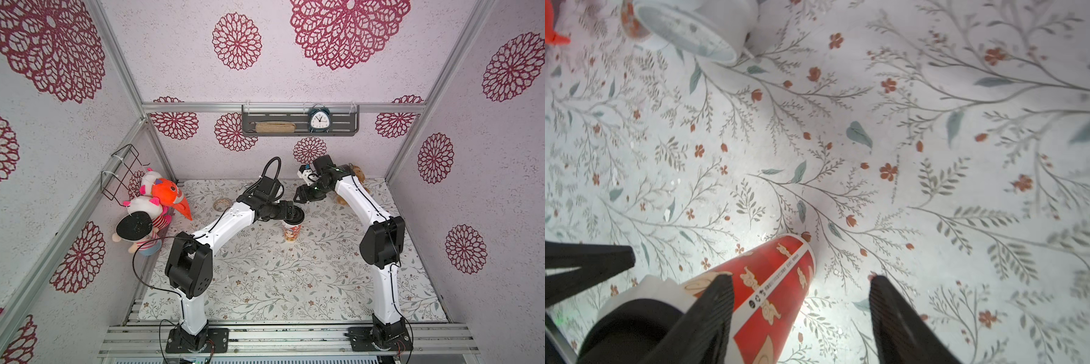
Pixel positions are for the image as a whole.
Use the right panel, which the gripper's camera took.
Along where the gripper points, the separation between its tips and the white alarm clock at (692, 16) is 6.5 inches.
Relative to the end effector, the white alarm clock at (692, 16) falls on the left.
